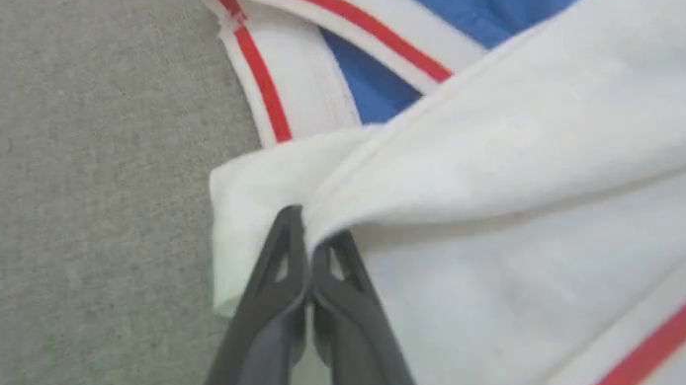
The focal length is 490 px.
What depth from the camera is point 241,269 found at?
10.4 cm

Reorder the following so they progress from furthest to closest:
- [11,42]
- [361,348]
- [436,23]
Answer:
1. [11,42]
2. [436,23]
3. [361,348]

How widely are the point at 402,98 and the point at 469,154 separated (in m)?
0.031

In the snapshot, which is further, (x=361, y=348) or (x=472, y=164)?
(x=472, y=164)

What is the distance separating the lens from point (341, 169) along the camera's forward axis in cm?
10.5

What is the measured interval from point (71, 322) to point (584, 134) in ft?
0.399

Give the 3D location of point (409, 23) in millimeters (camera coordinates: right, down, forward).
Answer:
(17, -44, 127)

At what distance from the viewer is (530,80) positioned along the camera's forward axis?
10.6cm

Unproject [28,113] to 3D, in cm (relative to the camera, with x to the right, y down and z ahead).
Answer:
(-10.2, -2.6, 14.4)

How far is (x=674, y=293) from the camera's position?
9.5 cm

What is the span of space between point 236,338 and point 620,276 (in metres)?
0.074

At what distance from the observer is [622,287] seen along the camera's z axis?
97mm

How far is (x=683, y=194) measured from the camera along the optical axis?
103mm

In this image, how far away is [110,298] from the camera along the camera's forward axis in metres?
0.111

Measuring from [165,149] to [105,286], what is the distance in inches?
1.60

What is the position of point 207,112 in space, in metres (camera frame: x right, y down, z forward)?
(-0.040, -0.023, 0.136)

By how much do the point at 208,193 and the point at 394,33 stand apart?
64 millimetres

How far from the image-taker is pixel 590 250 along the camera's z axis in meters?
0.100

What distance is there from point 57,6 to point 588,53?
181 millimetres

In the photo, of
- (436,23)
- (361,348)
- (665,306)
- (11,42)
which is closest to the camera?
(361,348)

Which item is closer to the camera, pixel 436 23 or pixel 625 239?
pixel 625 239

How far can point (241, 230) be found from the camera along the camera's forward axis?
107 mm

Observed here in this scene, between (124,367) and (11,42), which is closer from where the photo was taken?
(124,367)
